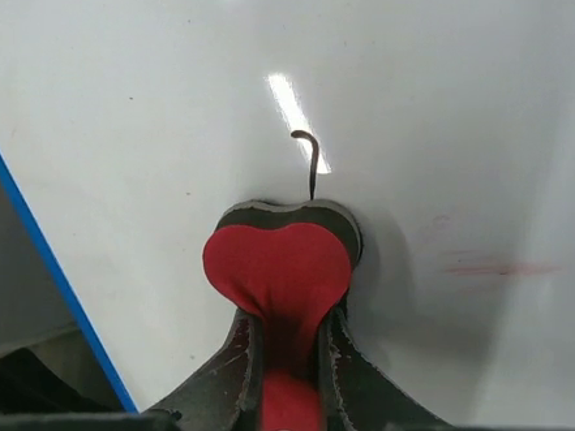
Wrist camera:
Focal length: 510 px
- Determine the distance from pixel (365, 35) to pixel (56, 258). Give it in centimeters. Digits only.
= 13.1
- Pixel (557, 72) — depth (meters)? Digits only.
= 0.109
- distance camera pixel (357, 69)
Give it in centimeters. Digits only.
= 12.2
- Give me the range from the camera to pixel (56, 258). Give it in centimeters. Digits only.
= 18.3
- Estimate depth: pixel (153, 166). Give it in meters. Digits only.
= 0.152
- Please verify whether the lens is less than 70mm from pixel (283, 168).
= no
